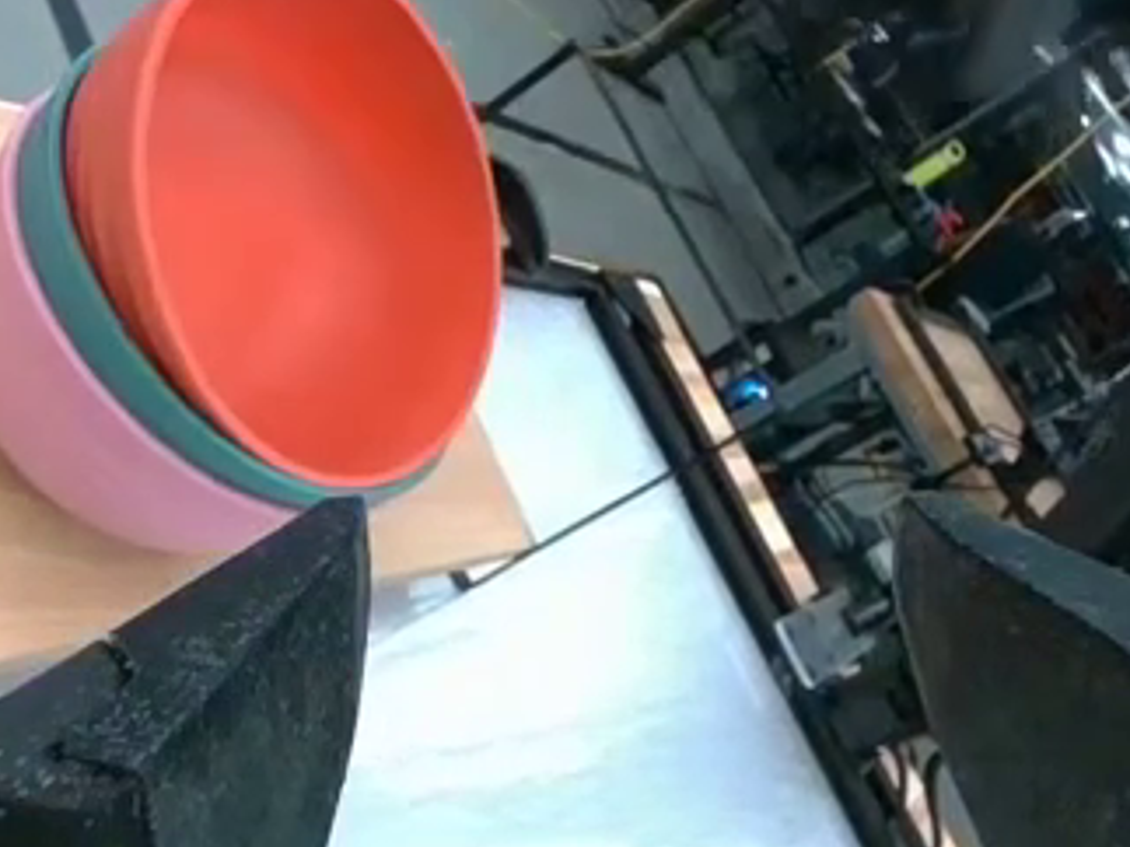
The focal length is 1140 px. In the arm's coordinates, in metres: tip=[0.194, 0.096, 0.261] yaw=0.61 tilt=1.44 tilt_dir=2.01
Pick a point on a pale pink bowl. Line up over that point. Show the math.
Pale pink bowl: pixel (33, 393)
Going straight down, the gripper lands: left of the picture
Offset right in the picture ≈ -0.027 m, ignoring height (the point only appears right of the landing spot because of the viewpoint)
Offset up in the picture ≈ 0.107 m
Picture right, in the arm's axes = (cos(yaw), sin(yaw)) = (cos(0.61), sin(0.61)) = (0.820, 0.573)
Picture up, in the arm's axes = (-sin(yaw), cos(yaw)) = (-0.573, 0.820)
Move = offset right × picture right + offset up × picture up = -0.027 × (0.820, 0.573) + 0.107 × (-0.573, 0.820) = (-0.083, 0.072) m
Goal = tip + move = (0.194, 0.096) + (-0.083, 0.072) = (0.111, 0.168) m
Distance to move = √((-0.083)² + 0.072²) = 0.110 m
Lined up to begin with (within 0.02 m)? 0.110 ≥ 0.02, so no
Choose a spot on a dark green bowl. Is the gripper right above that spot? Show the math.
Dark green bowl: pixel (113, 341)
Going straight down, the gripper lands: left of the picture
Offset right in the picture ≈ -0.026 m, ignoring height (the point only appears right of the landing spot because of the viewpoint)
Offset up in the picture ≈ 0.101 m
Picture right, in the arm's axes = (cos(yaw), sin(yaw)) = (cos(0.61), sin(0.61)) = (0.820, 0.573)
Picture up, in the arm's axes = (-sin(yaw), cos(yaw)) = (-0.573, 0.820)
Move = offset right × picture right + offset up × picture up = -0.026 × (0.820, 0.573) + 0.101 × (-0.573, 0.820) = (-0.079, 0.068) m
Goal = tip + move = (0.194, 0.096) + (-0.079, 0.068) = (0.115, 0.164) m
Distance to move = √((-0.079)² + 0.068²) = 0.104 m
Lined up (within 0.02 m)? 0.104 ≥ 0.02, so no
